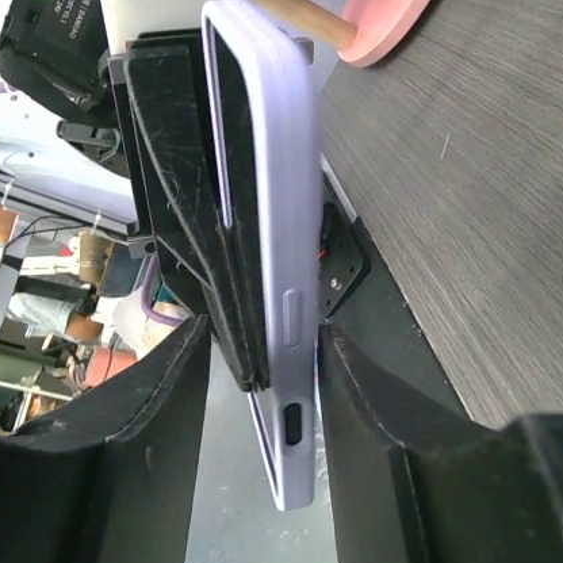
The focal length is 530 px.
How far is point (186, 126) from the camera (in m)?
0.187
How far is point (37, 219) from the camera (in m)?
0.779
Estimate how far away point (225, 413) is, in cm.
63.8
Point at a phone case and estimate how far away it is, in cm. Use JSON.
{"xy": [283, 100], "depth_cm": 10.3}
